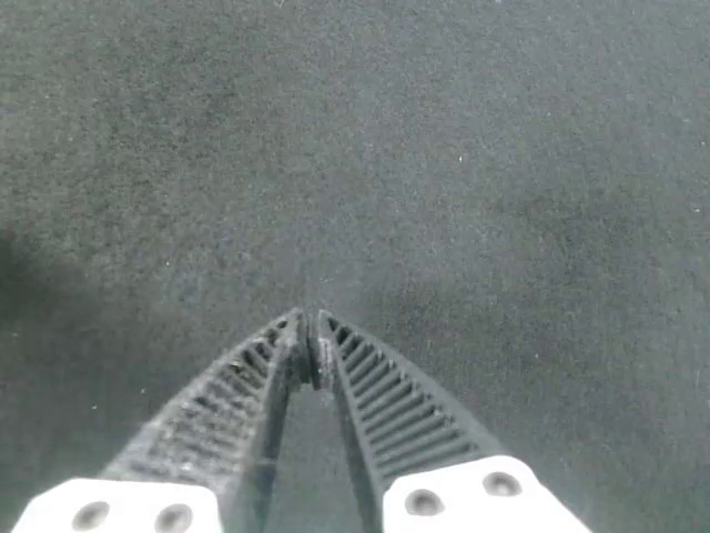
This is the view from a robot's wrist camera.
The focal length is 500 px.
**Question:** what depth is point [543, 99] at
A) 18.4 inches
B) 8.4 inches
**Answer:** B

**Question:** Is point [643, 62] farther from the camera than point [501, 327], or is it the other way around?
A) point [643, 62]
B) point [501, 327]
**Answer:** A

**Question:** Give me the depth of point [162, 369].
A) 33.7 inches
B) 6.5 inches
C) 19.5 inches
D) 11.3 inches
**Answer:** B

**Question:** Depth to point [484, 372], please.
A) 3.4 inches
B) 1.7 inches
C) 6.9 inches
D) 0.8 inches
**Answer:** C

**Question:** Camera distance of point [648, 273]?
A) 7.6 inches
B) 32.4 inches
C) 3.7 inches
D) 15.7 inches
**Answer:** A

